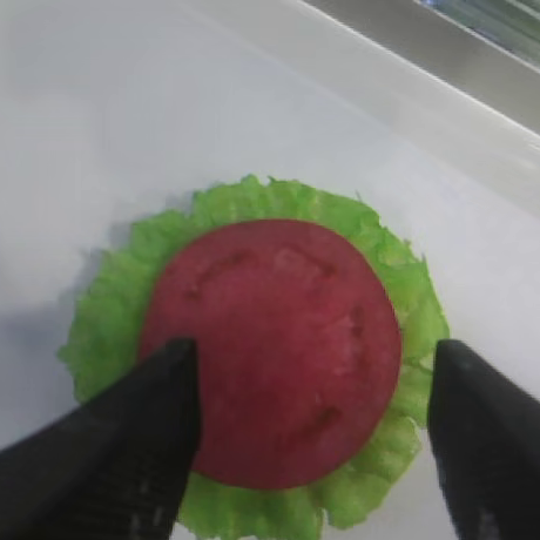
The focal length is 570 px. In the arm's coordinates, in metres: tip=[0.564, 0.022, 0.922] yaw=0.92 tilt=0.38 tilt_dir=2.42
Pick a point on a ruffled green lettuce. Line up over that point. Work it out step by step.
Ruffled green lettuce: pixel (220, 511)
Going straight down, the gripper lands at: (312, 355)
Offset right in the image ≈ -0.028 m
Offset up in the image ≈ -0.054 m
Image right, in the arm's axes = (cos(yaw), sin(yaw)) = (cos(0.92), sin(0.92)) = (0.606, 0.796)
Image up, in the arm's axes = (-sin(yaw), cos(yaw)) = (-0.796, 0.606)
Move = offset right * image right + offset up * image up = -0.028 * (0.606, 0.796) + (-0.054) * (-0.796, 0.606) = (0.026, -0.055) m
Target = tip + move = (0.564, 0.022) + (0.026, -0.055) = (0.590, -0.033) m
Length of the move = sqrt(0.026^2 + (-0.055)^2) = 0.061 m
Lined up already (within 0.02 m)? 0.061 >= 0.02, so no
